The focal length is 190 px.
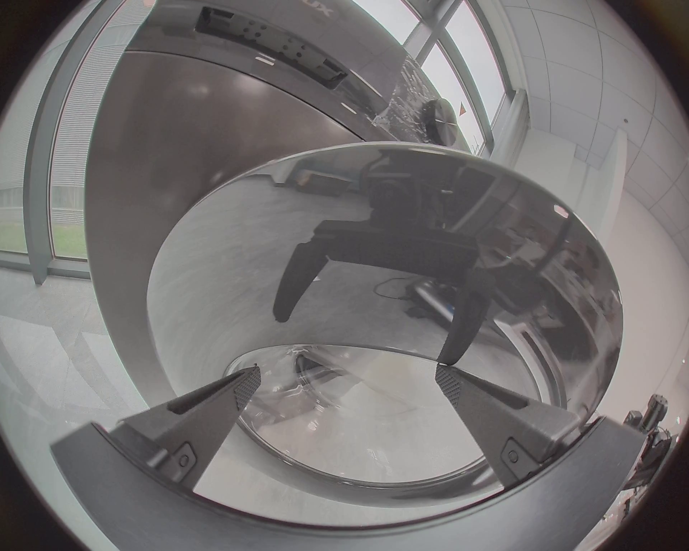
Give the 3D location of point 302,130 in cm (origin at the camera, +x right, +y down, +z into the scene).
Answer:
(-3.1, -10.9, 11.6)

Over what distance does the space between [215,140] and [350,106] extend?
10.5 centimetres

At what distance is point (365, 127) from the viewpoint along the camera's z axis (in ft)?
0.443

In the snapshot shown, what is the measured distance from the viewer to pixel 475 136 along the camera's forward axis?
1.311 m

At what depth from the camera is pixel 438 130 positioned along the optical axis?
163 mm

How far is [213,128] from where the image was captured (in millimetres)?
86

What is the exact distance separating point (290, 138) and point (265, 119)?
23 mm

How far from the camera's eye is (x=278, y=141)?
0.373 feet

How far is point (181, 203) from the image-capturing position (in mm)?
102

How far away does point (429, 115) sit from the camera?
0.150 metres

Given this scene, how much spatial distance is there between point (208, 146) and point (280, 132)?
0.052 metres

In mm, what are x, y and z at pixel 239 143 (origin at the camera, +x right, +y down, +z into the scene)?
(-72, -91, 101)

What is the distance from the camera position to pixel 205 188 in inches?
4.21

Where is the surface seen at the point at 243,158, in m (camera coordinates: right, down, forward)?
(-0.072, -0.083, 0.109)

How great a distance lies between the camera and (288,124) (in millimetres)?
109

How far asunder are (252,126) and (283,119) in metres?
0.023
